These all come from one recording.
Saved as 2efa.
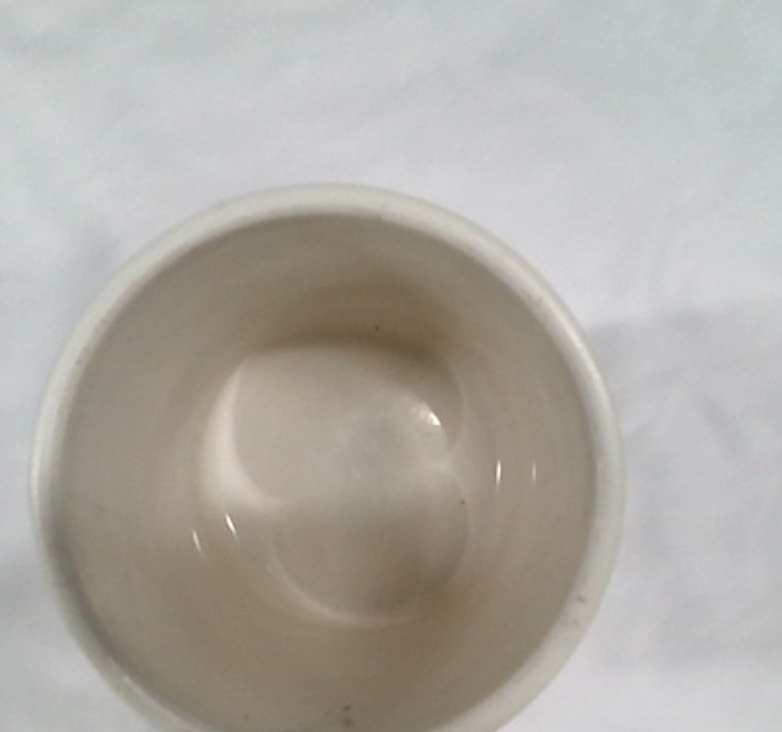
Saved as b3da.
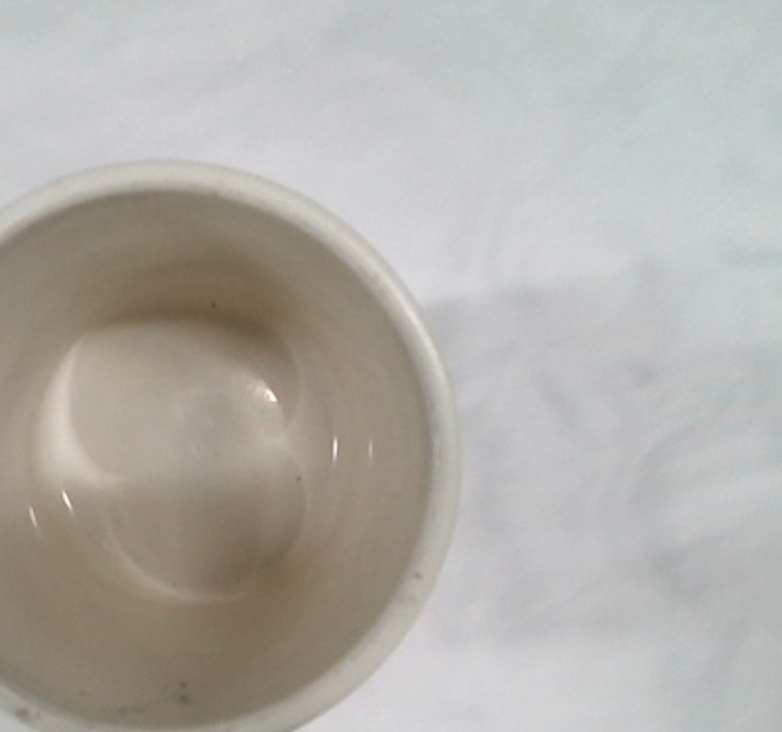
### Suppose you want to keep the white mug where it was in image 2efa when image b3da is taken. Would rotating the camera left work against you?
no

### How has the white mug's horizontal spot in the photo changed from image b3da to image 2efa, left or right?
right

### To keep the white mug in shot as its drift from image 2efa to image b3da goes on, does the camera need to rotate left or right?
left

